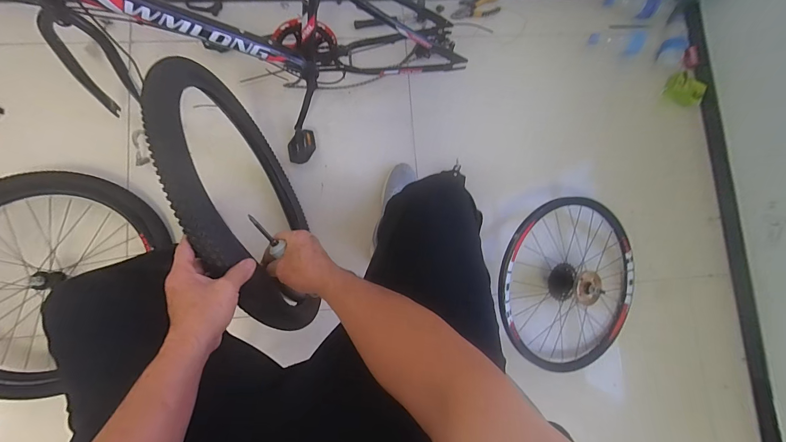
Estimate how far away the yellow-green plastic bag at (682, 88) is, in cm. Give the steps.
Edge pixels: (667, 80), (702, 98)
Actual size ≈ 12.0 cm
Size in pixels = sqrt((702 - 667)^2 + (98 - 80)^2) = 39 px
Focal length ≈ 340 px
Depth = focal length * actual size / size in pixels = 340 * 12.0 / 39 = 104.6 cm
